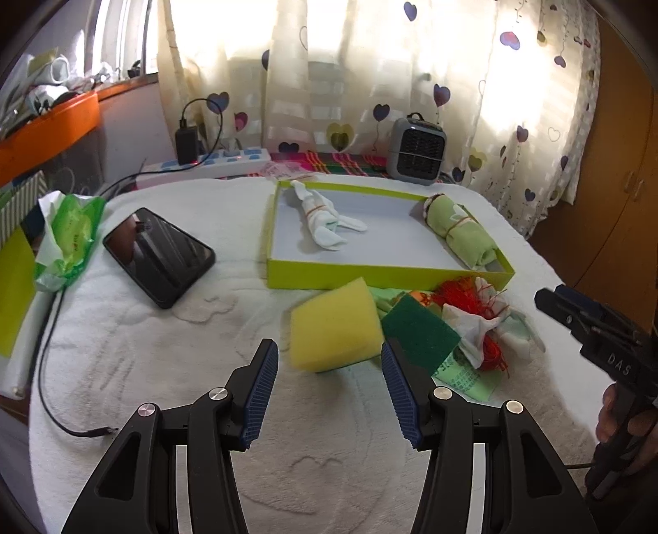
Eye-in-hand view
Query: So how far is the spot at pixel (211, 282) from the spot at pixel (232, 271) (meters)? Leave out the unit.
Result: 0.023
Query: Locate a yellow sponge with one point.
Result: (335, 325)
Query: How far from the camera would you say the spot at pixel (260, 263) is (meters)? Leave out the unit.
Result: 0.243
Query: Estimate the extra distance from the camera to the black phone near (158, 255) compared with the spot at pixel (271, 478). (Unit: meters) Leave out the unit.
Result: 0.097
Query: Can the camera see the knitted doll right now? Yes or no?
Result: No
Query: How far does the camera sit from the power strip (meters)? Leave out the unit.
Result: 0.372
Query: how far is the spot at pixel (187, 139) from the grey heater near (418, 150) in real life
(Unit: meters) Leave out the unit.
Result: 0.424
